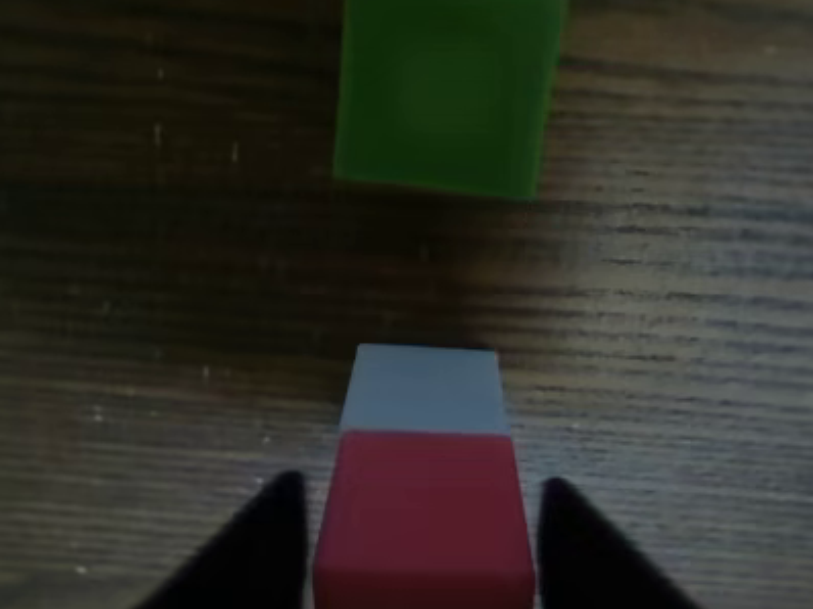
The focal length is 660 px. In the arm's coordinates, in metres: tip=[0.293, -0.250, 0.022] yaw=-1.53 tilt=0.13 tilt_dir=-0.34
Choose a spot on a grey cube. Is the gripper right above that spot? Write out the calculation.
Grey cube: pixel (423, 389)
Where the gripper would land: (416, 516)
Error right in the image: about 0.001 m
Error up in the image: about 0.012 m
Image right, in the arm's axes = (cos(yaw), sin(yaw)) = (cos(-1.53), sin(-1.53)) = (0.041, -0.999)
Image up, in the arm's axes = (-sin(yaw), cos(yaw)) = (0.999, 0.041)
Move = error right * image right + error up * image up = 0.001 * (0.041, -0.999) + 0.012 * (0.999, 0.041) = (0.012, -0.001) m
Target = tip + move = (0.293, -0.250) + (0.012, -0.001) = (0.305, -0.251) m
Length of the move = sqrt(0.012^2 + (-0.001)^2) = 0.012 m
Lined up (within 0.02 m)? 0.012 < 0.02, so yes
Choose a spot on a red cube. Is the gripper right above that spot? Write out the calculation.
Red cube: pixel (423, 540)
Where the gripper would land: (416, 516)
Error right in the image: about 0.001 m
Error up in the image: about 0.010 m, ignoring height (the point only appears below the landing spot because of the viewpoint)
Image right, in the arm's axes = (cos(yaw), sin(yaw)) = (cos(-1.53), sin(-1.53)) = (0.041, -0.999)
Image up, in the arm's axes = (-sin(yaw), cos(yaw)) = (0.999, 0.041)
Move = error right * image right + error up * image up = 0.001 * (0.041, -0.999) + 0.010 * (0.999, 0.041) = (0.010, -0.001) m
Target = tip + move = (0.293, -0.250) + (0.010, -0.001) = (0.303, -0.251) m
Length of the move = sqrt(0.010^2 + (-0.001)^2) = 0.010 m
Lined up (within 0.02 m)? 0.010 < 0.02, so yes
